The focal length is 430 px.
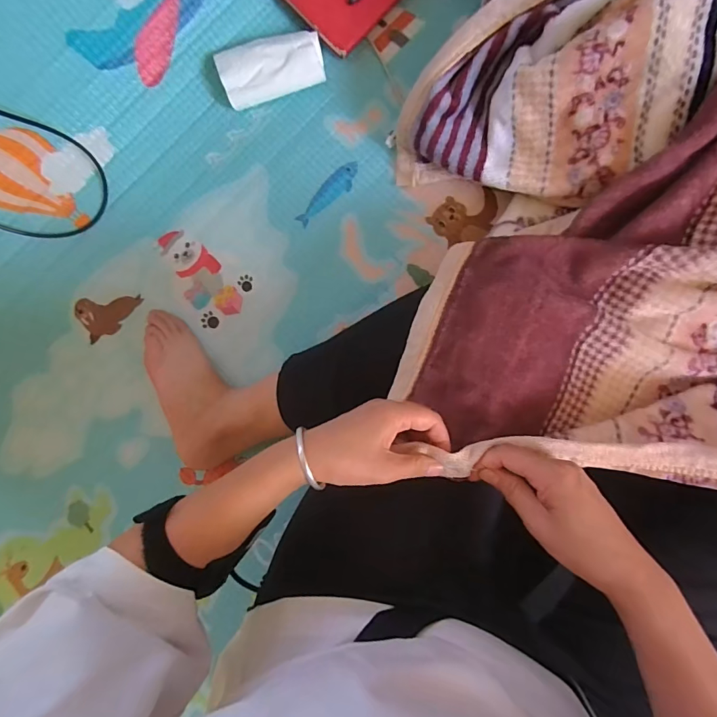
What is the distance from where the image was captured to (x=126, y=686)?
22.8 cm

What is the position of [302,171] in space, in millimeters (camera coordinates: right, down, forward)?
(-77, -256, 586)

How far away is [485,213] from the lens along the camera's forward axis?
1.804ft

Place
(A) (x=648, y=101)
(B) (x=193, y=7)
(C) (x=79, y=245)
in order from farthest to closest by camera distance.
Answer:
(C) (x=79, y=245), (B) (x=193, y=7), (A) (x=648, y=101)

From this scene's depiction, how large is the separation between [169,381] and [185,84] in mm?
414

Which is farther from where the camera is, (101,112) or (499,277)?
(101,112)

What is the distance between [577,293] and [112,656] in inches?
19.59

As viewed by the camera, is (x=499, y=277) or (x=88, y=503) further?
(x=88, y=503)

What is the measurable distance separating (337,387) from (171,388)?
0.684ft

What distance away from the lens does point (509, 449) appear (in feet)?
1.10

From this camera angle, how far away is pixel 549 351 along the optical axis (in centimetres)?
41.6

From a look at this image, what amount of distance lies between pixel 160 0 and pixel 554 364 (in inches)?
25.22

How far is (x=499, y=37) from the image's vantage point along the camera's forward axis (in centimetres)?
47.6

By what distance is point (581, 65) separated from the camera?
1.384ft

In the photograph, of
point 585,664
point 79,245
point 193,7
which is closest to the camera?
point 585,664

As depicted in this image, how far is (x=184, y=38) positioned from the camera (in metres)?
0.57

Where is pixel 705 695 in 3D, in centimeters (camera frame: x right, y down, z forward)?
(20.6, 20.0, 25.4)

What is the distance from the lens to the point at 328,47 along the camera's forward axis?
1.894 feet

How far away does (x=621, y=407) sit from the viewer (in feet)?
1.47

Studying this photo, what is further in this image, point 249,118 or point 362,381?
point 249,118

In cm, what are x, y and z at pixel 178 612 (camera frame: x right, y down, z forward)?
(-12.6, 17.7, 29.9)

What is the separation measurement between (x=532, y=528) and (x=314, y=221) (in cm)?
44.9

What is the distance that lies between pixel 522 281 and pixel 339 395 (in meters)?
0.23
